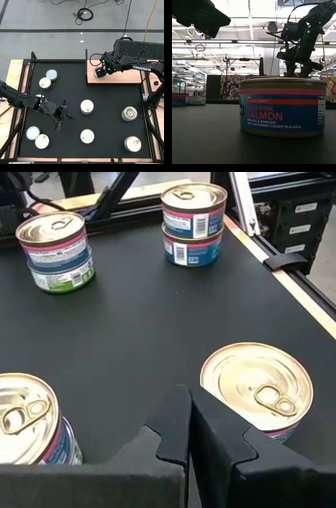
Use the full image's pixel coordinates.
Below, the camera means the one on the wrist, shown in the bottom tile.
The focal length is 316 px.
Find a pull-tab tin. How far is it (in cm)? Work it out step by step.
Pixel: (257, 385)
Endpoints: (218, 350), (305, 415)
Span in pixels = √((305 − 218)² + (415 − 350)²) = 109 px
Real span ≈ 8.5 cm
Distance = focal length × real span / span in pixels = 316 × 8.5 / 109 = 24.6 cm
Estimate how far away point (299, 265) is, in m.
0.43
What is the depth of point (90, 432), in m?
0.28
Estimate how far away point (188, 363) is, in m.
0.32
